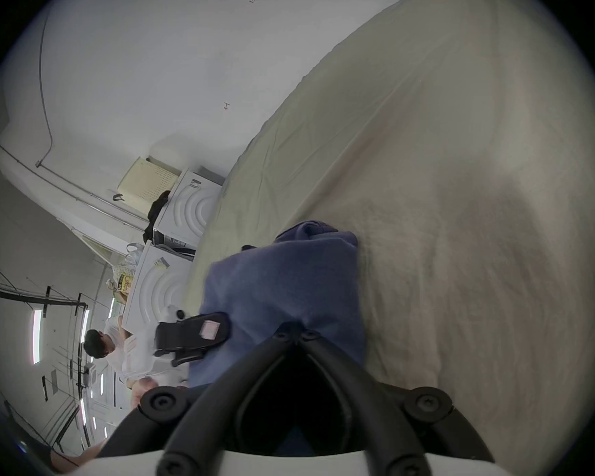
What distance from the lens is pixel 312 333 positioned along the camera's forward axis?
0.089 metres

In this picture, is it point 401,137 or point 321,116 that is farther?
point 321,116

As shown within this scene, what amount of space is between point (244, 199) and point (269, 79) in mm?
840

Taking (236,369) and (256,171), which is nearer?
(236,369)

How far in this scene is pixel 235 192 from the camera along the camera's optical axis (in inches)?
23.42

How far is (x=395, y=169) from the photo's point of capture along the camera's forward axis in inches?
4.86

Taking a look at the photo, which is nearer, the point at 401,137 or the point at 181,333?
the point at 401,137

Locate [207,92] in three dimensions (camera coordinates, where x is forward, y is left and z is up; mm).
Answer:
(855, 534, 873)

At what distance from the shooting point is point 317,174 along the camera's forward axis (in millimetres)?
194

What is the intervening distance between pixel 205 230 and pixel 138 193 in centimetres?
85.2

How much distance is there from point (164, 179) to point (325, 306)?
5.800 ft

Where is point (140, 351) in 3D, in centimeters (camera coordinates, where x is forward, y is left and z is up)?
(16.2, 20.0, -14.3)

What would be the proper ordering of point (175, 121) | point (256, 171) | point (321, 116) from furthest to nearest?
point (175, 121)
point (256, 171)
point (321, 116)

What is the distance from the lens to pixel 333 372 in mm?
61

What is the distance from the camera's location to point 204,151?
4.221 feet

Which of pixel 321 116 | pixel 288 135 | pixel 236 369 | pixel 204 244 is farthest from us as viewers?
pixel 204 244

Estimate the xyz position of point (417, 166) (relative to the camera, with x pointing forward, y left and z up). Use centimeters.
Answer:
(10.8, -8.0, 4.8)

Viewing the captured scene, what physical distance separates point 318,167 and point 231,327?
185 mm

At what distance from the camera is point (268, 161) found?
38.9cm

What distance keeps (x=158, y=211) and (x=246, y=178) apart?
97.9cm

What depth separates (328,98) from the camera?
0.269m

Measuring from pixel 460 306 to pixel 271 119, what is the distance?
37.63 inches

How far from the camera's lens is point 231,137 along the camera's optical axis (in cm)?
116.9
